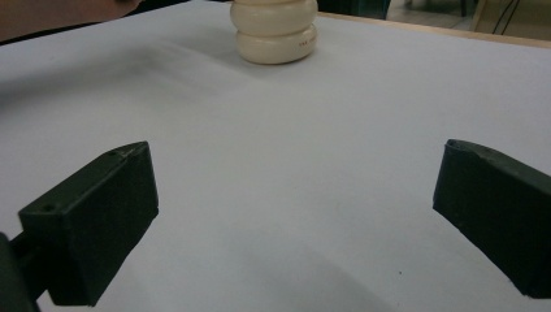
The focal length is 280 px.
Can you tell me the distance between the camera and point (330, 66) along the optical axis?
319 millimetres

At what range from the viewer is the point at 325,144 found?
0.689 feet

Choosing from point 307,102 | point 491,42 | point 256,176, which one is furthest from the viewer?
point 491,42

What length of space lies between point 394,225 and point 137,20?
634 millimetres

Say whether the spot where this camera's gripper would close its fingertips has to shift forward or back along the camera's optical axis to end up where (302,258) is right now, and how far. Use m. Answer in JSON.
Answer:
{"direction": "forward", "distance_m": 0.028}

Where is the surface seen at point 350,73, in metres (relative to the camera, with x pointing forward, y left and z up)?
(0.303, -0.081, 0.088)

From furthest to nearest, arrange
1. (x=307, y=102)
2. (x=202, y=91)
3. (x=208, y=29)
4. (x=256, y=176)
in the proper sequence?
(x=208, y=29)
(x=202, y=91)
(x=307, y=102)
(x=256, y=176)

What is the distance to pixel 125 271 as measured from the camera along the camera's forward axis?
0.470 ft

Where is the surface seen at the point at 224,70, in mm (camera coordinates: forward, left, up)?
(334, 60, 100)

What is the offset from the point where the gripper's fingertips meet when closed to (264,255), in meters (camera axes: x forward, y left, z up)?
(0.031, 0.014, -0.044)

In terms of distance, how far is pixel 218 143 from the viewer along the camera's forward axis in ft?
0.73

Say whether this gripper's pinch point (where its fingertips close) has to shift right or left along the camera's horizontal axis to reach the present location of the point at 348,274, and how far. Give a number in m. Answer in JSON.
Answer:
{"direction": "right", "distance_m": 0.026}

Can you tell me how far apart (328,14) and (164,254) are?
1.593ft

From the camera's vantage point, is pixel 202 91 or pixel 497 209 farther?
pixel 202 91

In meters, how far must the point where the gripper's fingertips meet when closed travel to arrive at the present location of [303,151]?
0.10

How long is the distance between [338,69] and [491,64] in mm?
157

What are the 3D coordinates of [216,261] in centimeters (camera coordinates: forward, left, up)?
(14.3, 3.0, -5.4)

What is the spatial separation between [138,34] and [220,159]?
402mm

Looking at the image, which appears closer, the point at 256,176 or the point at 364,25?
the point at 256,176

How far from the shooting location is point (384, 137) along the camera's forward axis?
0.693 ft

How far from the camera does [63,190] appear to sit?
60mm

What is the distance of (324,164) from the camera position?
194 millimetres

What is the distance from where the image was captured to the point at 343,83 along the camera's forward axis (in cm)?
28.4

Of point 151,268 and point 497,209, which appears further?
point 151,268

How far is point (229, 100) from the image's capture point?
10.87 inches

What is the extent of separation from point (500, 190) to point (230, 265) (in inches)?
4.55

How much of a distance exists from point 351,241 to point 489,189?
8.3cm
